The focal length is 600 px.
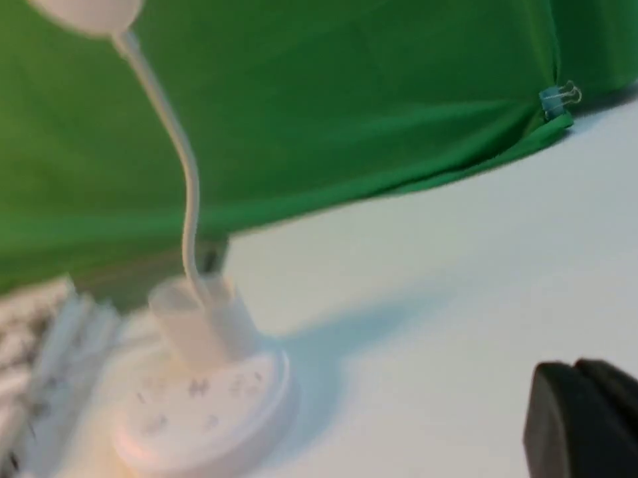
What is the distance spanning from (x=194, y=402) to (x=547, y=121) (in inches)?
17.81

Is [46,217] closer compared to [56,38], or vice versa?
[56,38]

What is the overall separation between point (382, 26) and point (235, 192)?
23.0 cm

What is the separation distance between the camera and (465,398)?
0.388m

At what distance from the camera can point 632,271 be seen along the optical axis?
43.7 centimetres

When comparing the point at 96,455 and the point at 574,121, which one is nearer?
the point at 96,455

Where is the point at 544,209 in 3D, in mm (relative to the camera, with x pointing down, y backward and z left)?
(-27, -536, -202)

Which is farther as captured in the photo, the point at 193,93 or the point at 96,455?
the point at 193,93

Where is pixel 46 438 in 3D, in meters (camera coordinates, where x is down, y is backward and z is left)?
(0.157, -0.480, 0.213)

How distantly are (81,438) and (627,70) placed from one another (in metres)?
0.629

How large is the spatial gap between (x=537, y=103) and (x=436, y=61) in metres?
0.119

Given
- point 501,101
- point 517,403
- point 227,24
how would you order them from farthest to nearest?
point 501,101 → point 227,24 → point 517,403

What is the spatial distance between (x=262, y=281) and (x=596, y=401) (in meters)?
0.491

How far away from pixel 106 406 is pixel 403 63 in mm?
414

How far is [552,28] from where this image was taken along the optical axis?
1.942 feet

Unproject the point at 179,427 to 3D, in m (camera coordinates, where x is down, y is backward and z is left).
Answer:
(0.125, -0.402, 0.092)

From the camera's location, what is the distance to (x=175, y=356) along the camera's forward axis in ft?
1.490

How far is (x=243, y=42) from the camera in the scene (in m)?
0.585

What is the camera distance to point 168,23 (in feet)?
1.893

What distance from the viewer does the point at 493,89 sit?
0.614 metres

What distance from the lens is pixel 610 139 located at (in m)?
0.601

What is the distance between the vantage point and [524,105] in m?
0.622

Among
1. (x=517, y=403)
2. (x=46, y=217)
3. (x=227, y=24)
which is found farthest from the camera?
(x=46, y=217)
